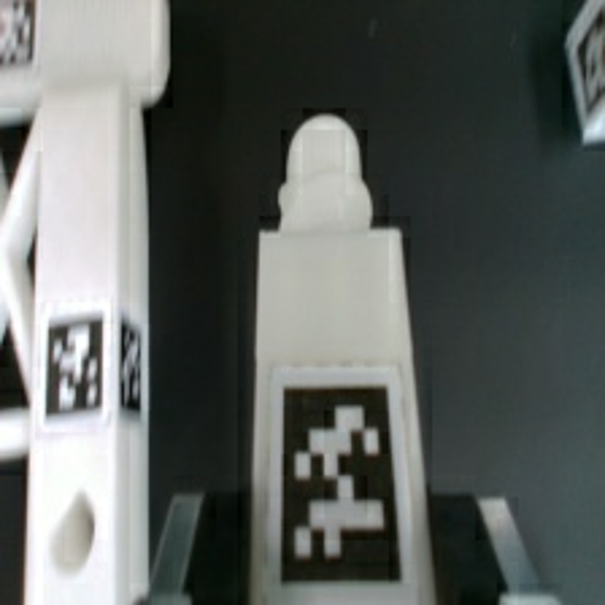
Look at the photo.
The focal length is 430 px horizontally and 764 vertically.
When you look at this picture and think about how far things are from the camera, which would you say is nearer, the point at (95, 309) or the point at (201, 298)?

the point at (95, 309)

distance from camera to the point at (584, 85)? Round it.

about 0.19 metres

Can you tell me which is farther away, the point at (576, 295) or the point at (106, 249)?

the point at (576, 295)

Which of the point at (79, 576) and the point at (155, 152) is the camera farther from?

the point at (155, 152)

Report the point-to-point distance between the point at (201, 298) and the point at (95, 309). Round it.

about 0.04 metres

